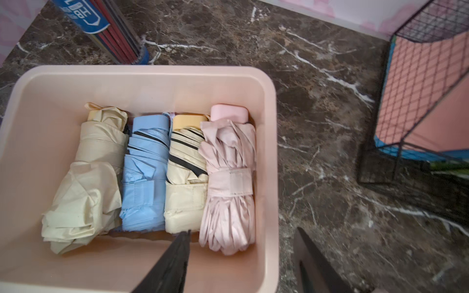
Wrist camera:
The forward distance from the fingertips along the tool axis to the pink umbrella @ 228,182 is 4.0 inches.
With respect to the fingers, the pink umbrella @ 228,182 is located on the left.
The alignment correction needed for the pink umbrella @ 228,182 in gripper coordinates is 0.4 inches to the left and 1.5 inches down.
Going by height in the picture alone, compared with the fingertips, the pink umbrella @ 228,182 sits higher.
